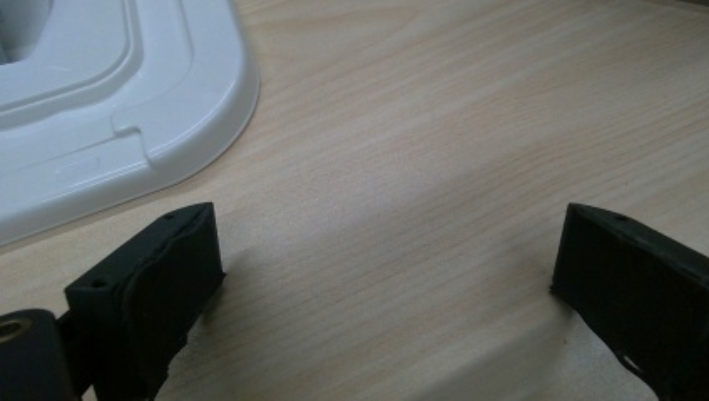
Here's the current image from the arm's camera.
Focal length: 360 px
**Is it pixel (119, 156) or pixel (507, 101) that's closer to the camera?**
Pixel (119, 156).

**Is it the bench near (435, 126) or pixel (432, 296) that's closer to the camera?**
Pixel (432, 296).

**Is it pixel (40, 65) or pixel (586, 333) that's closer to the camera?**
Pixel (586, 333).

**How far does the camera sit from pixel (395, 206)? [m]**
0.111 m.

